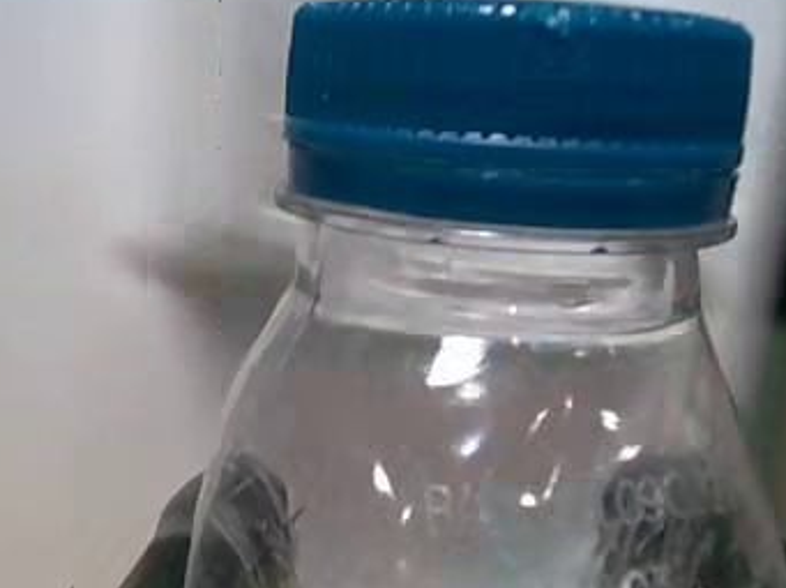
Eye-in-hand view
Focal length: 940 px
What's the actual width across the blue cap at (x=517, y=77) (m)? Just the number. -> 0.014
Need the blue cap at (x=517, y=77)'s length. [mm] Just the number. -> 31
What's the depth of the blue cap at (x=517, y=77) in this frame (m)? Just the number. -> 0.057
